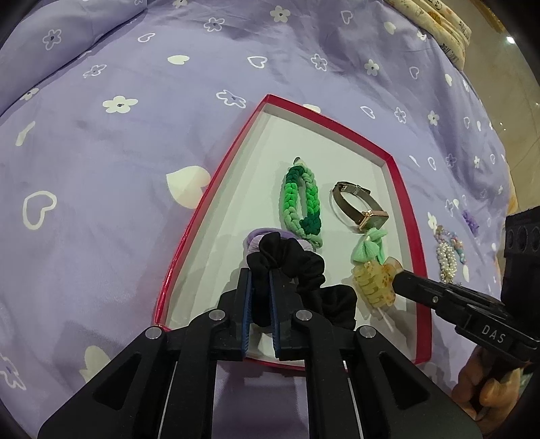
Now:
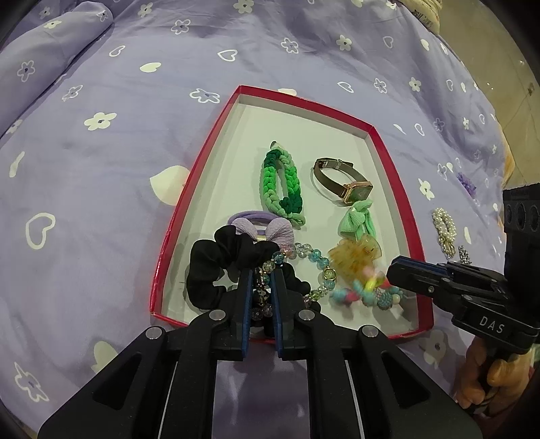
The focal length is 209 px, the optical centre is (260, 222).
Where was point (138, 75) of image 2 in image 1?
[165, 66]
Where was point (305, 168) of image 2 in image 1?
[324, 188]
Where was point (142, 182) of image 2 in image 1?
[158, 178]
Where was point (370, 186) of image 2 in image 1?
[385, 217]
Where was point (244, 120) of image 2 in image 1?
[268, 130]
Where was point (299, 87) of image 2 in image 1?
[323, 105]
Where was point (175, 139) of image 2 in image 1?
[197, 139]
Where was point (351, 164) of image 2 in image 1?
[368, 192]
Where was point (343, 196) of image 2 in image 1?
[359, 223]
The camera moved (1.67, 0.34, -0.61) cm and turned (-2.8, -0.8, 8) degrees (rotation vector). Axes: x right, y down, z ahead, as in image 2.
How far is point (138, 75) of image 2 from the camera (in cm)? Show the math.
Same point in image 1: (165, 66)
Lens distortion: too large to triangulate
Depth ≈ 22.7 cm
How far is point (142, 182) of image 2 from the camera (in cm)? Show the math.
Same point in image 1: (158, 178)
Lens distortion: too large to triangulate
Depth ≈ 15.5 cm
